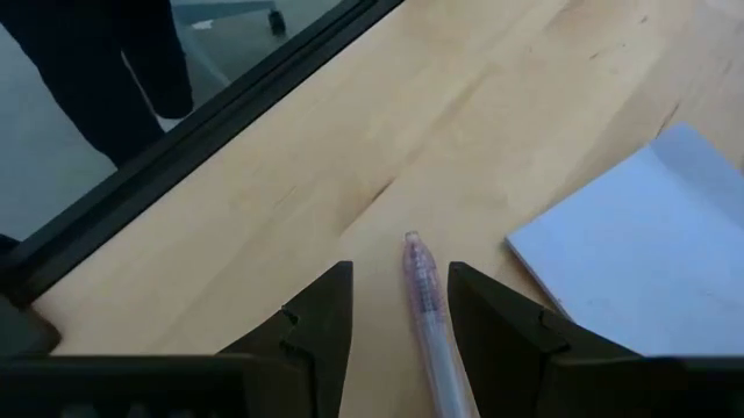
Compared with the fingertips, the purple pen sits off to the side by 0.5 cm right.
